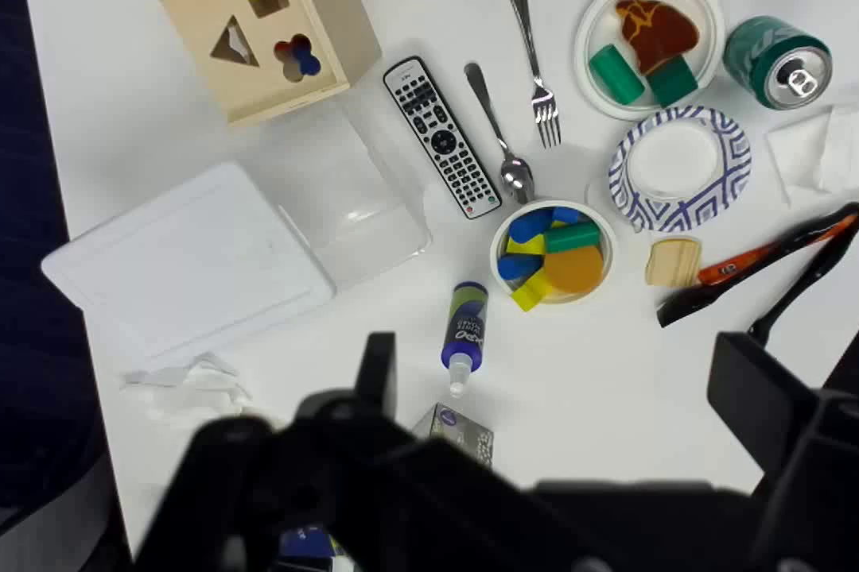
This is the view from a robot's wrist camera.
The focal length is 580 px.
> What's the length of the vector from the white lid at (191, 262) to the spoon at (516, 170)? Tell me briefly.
Straight line: 387 mm.
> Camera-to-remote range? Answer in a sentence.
The remote sits about 684 mm away.
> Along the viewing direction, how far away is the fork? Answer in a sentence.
The depth is 662 mm.
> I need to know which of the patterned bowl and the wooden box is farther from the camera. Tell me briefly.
The patterned bowl, by depth.
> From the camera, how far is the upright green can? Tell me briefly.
Somewhere near 522 mm.
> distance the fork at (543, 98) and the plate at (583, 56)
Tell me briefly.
Straight line: 62 mm.
